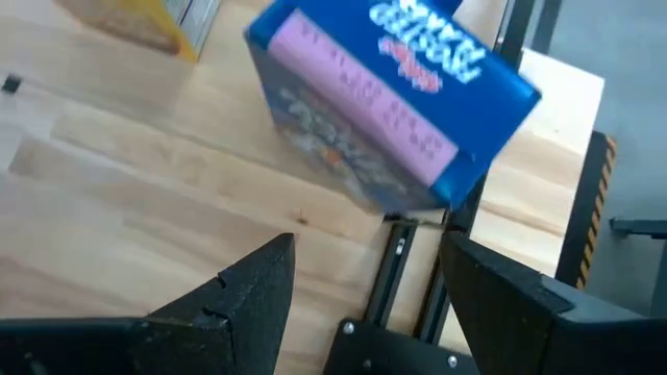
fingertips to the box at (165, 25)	15.3 cm
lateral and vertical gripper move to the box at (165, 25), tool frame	left: 9.9 cm, then up: 7.3 cm
